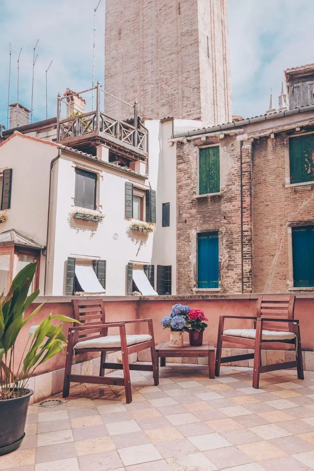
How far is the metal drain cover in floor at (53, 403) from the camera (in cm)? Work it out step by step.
Edges: (38, 403), (63, 403)
Real size ≈ 23.4 cm
Apparent size = 63 - 38 = 25 px
Focal length ≈ 370 px
Distance = focal length * real size / apparent size = 370 * 23.4 / 25 = 346.3 cm
